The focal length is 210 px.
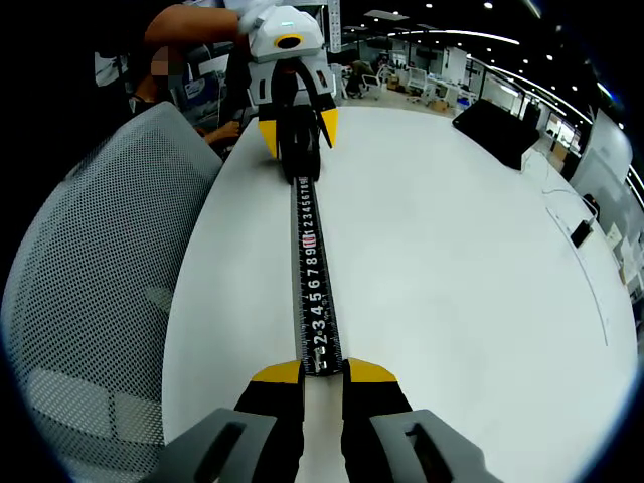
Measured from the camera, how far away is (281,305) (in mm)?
151

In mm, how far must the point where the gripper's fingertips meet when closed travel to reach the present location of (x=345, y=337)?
16

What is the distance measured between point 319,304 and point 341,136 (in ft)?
0.96

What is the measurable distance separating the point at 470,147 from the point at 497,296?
346 mm

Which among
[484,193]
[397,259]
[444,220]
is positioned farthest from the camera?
[484,193]

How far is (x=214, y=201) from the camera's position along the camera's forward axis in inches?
8.95

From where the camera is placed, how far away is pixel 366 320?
14.2cm

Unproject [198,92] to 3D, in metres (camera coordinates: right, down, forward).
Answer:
(-1.341, -1.742, 1.478)

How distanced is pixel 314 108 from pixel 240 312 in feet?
0.76

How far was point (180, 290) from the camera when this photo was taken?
0.16 m

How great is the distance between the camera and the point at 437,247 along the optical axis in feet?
0.58

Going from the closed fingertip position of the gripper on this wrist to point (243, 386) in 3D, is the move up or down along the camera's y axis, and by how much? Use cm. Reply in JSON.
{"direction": "down", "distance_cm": 2.6}

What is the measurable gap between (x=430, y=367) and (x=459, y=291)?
2.75 inches

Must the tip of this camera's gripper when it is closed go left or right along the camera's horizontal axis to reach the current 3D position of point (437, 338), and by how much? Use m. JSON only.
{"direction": "right", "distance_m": 0.078}

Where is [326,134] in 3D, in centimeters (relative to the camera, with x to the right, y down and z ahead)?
(0.3, -14.4, 22.6)

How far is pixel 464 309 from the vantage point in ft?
0.46

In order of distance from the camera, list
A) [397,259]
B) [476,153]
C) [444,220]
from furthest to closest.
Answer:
[476,153], [444,220], [397,259]

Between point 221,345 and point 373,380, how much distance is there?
0.357 feet

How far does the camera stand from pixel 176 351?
0.408 feet

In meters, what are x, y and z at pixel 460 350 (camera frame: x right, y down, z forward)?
(0.100, 0.071, 0.122)

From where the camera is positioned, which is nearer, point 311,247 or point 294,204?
point 311,247

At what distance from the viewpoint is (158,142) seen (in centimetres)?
19.6

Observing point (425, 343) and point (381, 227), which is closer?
point (425, 343)

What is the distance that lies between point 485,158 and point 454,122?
193mm

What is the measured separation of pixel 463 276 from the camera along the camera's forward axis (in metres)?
0.16

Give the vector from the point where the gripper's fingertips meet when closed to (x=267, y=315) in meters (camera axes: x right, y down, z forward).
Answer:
(-0.045, -0.018, 0.020)
